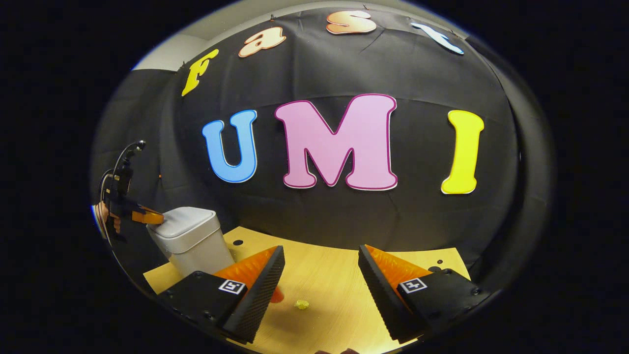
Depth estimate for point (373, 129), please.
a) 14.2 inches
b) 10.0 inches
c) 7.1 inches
a
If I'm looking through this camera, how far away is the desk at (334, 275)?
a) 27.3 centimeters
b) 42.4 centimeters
b
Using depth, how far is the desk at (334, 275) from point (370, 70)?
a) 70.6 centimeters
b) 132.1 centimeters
a
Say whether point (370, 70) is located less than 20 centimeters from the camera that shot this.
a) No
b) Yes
a
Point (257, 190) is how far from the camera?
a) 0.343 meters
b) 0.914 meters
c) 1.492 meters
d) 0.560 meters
d
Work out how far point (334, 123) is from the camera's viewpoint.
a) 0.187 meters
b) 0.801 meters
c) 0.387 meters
c
